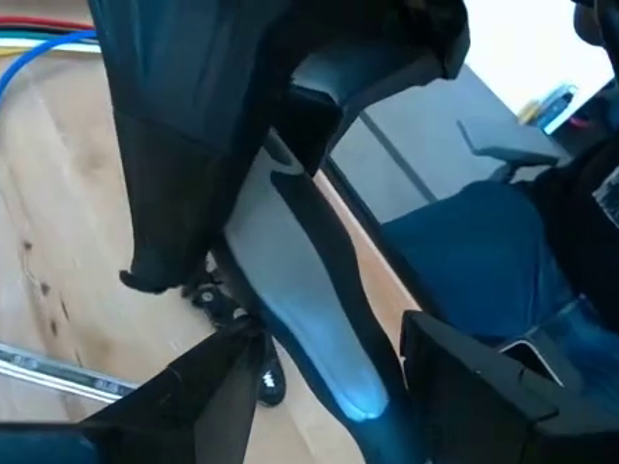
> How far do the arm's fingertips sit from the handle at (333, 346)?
13mm
